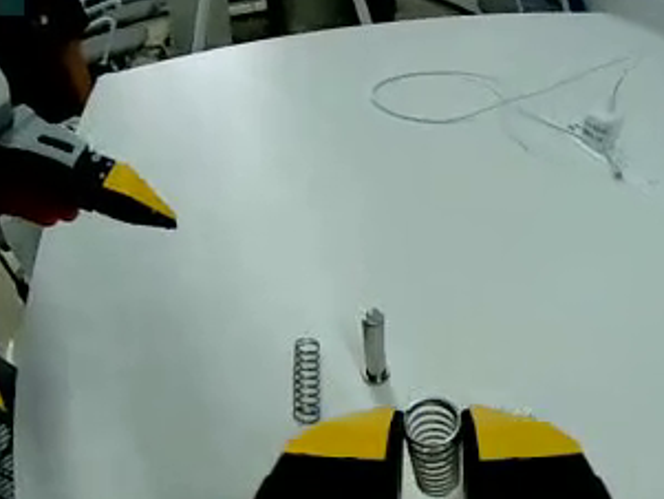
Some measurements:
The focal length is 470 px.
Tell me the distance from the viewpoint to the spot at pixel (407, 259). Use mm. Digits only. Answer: 344
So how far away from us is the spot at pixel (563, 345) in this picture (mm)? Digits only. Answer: 271
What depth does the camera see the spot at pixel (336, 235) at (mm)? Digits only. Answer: 372
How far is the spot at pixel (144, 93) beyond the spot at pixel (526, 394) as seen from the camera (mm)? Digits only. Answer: 374
